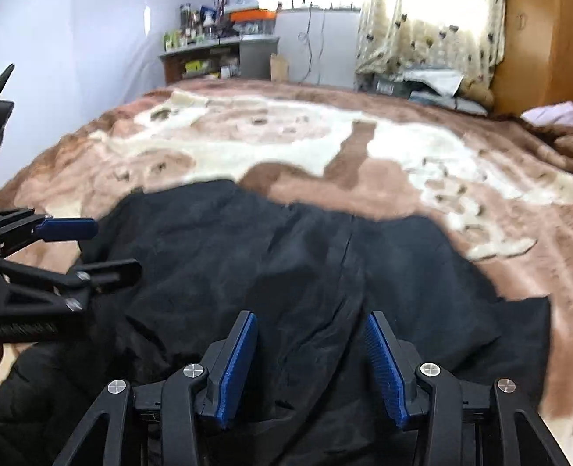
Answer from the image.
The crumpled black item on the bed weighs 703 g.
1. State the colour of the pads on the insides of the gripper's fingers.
The pads on the gripper's fingers are blue.
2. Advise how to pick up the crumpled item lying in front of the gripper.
Pinch a raised fold between the fingers and lift it slowly so that it doesn't drag the bedding along.
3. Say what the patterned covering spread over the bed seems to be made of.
It seems to be made of soft, fleecy fabric.
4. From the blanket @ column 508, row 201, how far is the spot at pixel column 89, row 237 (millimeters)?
Roughly 618 millimetres
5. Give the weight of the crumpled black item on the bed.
703 g
